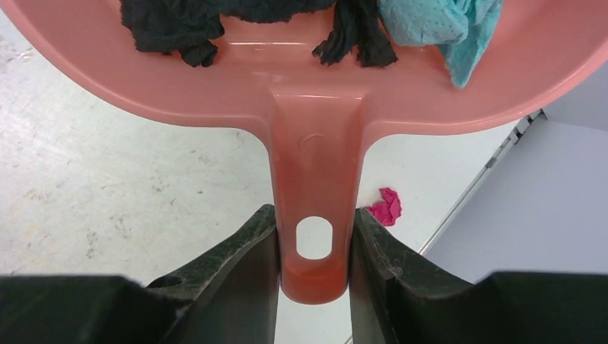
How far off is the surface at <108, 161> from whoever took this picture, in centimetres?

35.8 centimetres, roughly.

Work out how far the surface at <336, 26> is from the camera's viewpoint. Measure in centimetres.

Estimated at 10.0 centimetres.

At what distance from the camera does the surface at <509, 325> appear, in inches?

That's 1.2 inches.

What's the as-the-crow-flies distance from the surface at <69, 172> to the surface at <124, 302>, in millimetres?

The distance is about 374 millimetres.

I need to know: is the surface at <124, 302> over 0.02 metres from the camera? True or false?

true

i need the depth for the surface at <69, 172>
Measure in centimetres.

Approximately 35.0 centimetres.

